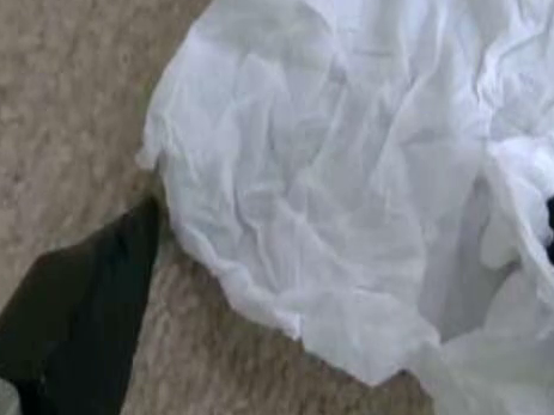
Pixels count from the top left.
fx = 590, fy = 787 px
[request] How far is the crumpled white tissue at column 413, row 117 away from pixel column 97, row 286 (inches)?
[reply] about 2.7in
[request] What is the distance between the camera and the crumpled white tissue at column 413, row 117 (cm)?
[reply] about 12.2cm
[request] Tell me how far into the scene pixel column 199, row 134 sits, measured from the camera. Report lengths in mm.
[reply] about 127mm
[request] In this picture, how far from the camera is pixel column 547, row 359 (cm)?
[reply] about 11.1cm
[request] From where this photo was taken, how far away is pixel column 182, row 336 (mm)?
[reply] about 130mm
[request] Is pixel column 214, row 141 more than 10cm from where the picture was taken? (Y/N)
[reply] Y
